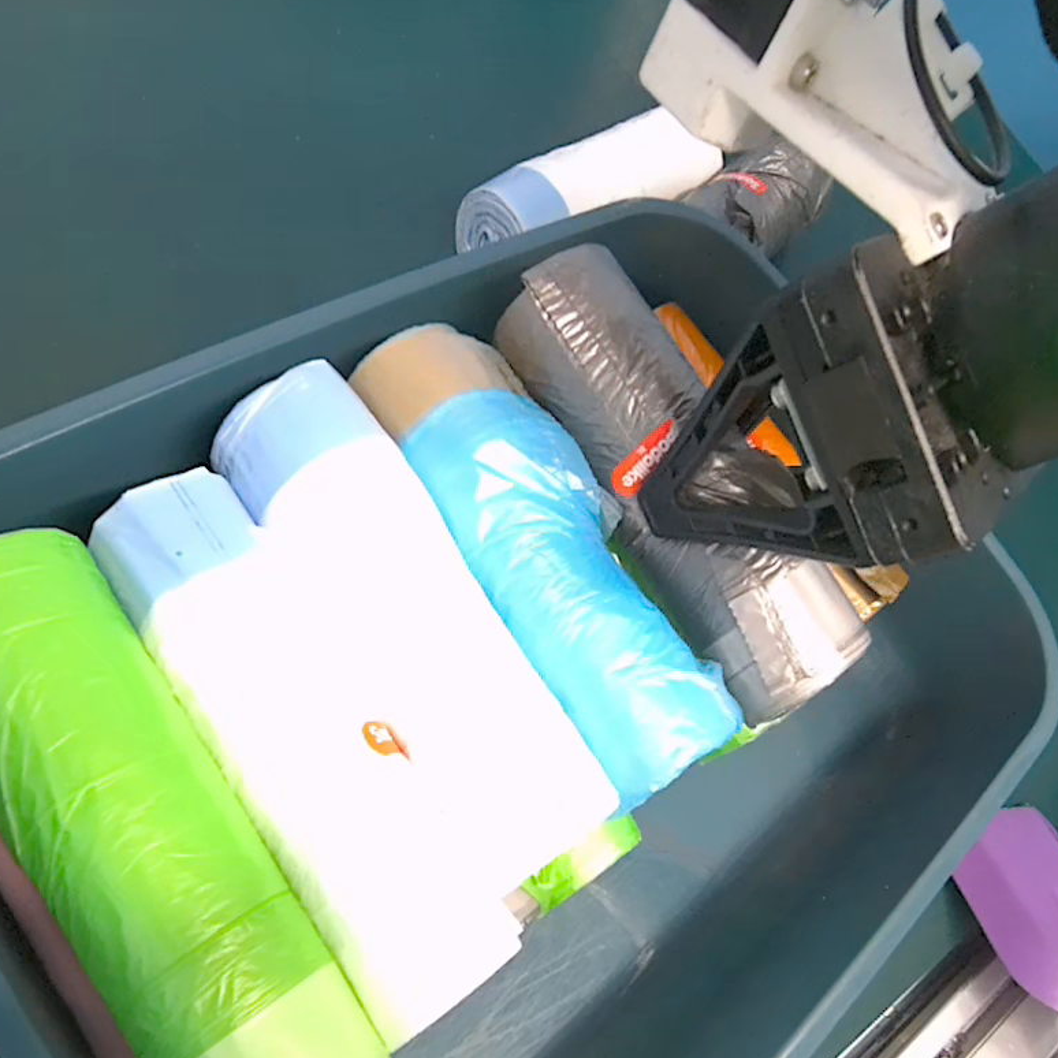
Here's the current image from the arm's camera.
**If the grey roll at (763, 613) and the white roll at (243, 629) are sorted by x with reverse=False, which ends up last, the grey roll at (763, 613) or the white roll at (243, 629)?**
The grey roll

**If a vertical line swept across the image from left to right, which would it hit last: the white roll at (243, 629) or the grey roll at (763, 613)?**
The grey roll

